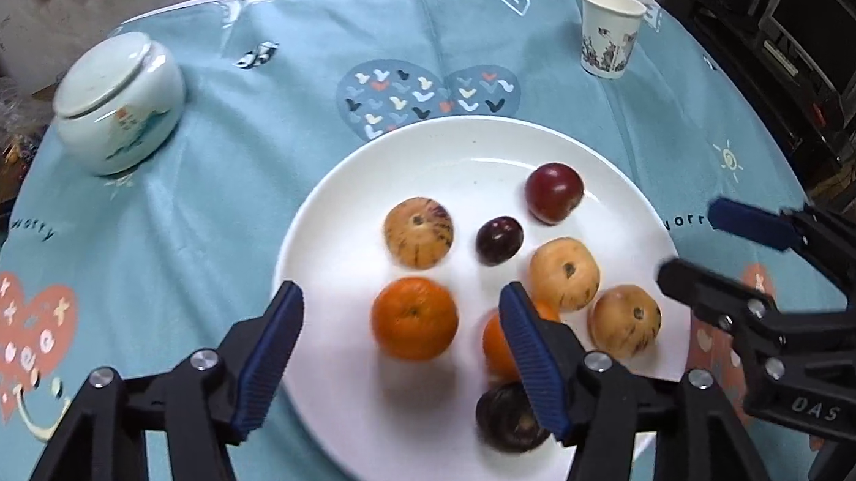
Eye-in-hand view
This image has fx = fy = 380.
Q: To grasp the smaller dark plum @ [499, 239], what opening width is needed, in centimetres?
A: 3.1 cm
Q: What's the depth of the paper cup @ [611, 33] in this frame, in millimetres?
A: 309 mm
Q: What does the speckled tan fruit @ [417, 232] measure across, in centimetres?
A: 4.0 cm
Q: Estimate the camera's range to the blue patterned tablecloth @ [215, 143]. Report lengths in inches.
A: 11.4 in
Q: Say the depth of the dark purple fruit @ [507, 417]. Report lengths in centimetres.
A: 15.8 cm
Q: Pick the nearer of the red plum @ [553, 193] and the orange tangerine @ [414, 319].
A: the orange tangerine
